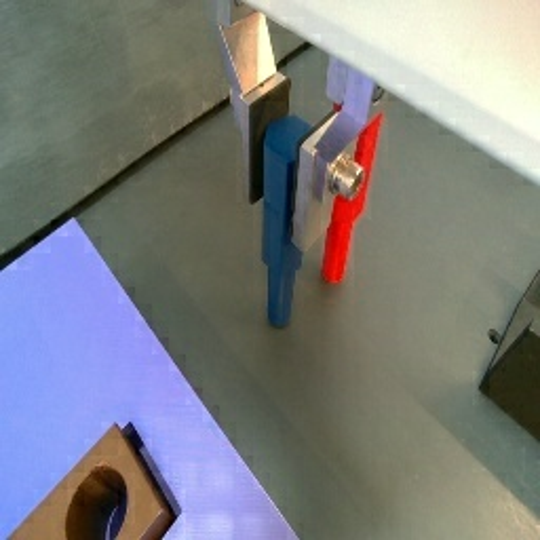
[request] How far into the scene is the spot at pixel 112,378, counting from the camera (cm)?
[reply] Around 13.6 centimeters.
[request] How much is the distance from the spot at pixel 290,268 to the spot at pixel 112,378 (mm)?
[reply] About 95 millimeters.
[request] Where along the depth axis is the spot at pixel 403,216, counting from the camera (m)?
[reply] I'd estimate 0.248 meters.
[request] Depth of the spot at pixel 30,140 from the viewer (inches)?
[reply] Roughly 9.5 inches from the viewpoint.
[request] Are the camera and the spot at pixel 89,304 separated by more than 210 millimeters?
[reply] no
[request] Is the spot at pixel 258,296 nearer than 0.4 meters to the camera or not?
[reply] yes
